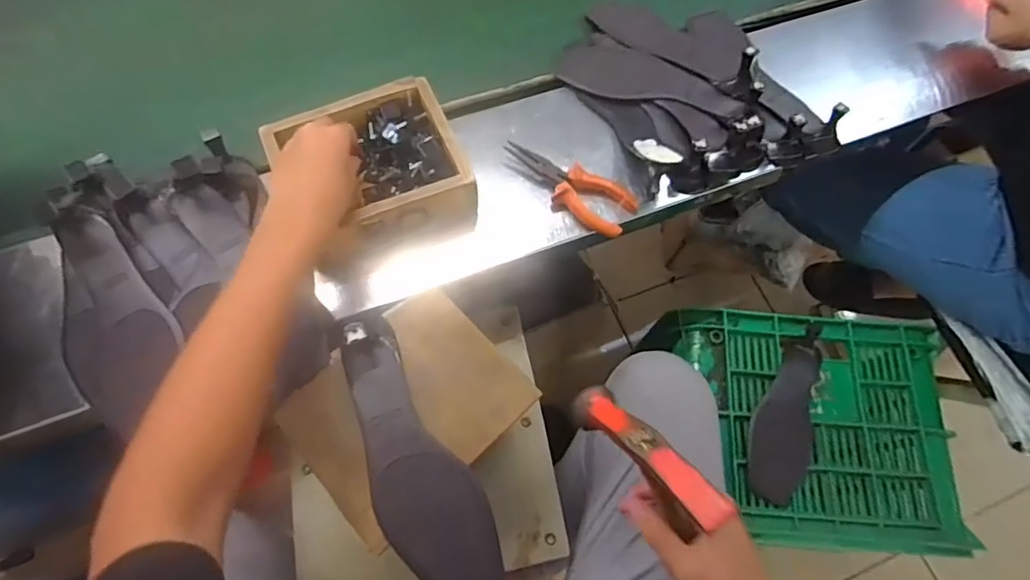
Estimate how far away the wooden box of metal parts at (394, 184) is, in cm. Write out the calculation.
Edges: (270, 167), (437, 100)
Real size parallel to the image plane ≈ 18.8 cm
Apparent size = √((437 - 270)² + (167 - 100)²) = 180 px
Focal length ≈ 540 px
Depth = focal length · real size / apparent size = 540 · 18.8 / 180 = 56.4 cm
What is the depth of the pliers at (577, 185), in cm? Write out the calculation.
Edges: (505, 147), (636, 212)
Real size parallel to the image plane ≈ 16.1 cm
Apparent size = √((636 - 505)² + (212 - 147)²) = 146 px
Depth = focal length · real size / apparent size = 540 · 16.1 / 146 = 59.5 cm
